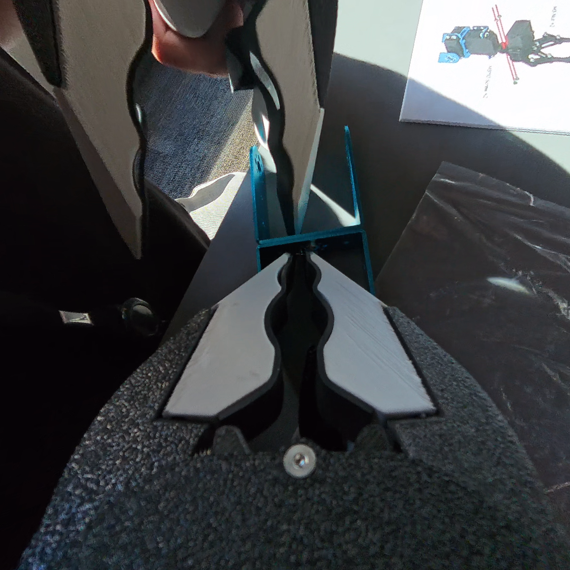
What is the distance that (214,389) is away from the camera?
70 mm

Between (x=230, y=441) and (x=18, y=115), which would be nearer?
(x=230, y=441)

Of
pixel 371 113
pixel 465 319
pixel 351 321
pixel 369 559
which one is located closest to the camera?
pixel 369 559

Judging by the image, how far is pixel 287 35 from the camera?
0.109 metres

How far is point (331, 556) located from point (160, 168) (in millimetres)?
1304

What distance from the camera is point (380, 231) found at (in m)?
0.158

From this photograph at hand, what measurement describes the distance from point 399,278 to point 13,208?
19.9cm

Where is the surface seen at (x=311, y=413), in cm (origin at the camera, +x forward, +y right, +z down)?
(14.7, 1.5, 6.8)

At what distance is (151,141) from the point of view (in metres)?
1.172

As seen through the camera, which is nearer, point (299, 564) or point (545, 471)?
point (299, 564)

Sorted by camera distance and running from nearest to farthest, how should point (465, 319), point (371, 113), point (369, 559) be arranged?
point (369, 559) → point (465, 319) → point (371, 113)

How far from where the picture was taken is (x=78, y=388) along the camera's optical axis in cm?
16.0

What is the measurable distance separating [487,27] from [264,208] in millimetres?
180

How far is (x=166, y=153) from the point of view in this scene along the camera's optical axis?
114.6 cm

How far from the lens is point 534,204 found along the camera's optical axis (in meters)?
0.141

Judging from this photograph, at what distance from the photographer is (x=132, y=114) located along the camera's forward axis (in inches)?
4.09

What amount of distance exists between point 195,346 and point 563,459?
16.8 cm

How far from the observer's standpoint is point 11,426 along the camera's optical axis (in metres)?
0.136

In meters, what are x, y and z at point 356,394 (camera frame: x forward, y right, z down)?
(0.066, 0.017, 0.026)

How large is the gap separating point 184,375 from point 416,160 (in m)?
0.167

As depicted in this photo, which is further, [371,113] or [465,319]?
[371,113]

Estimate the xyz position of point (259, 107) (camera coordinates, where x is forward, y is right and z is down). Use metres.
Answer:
(0.152, -0.013, -0.096)

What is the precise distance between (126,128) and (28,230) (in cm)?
9.1
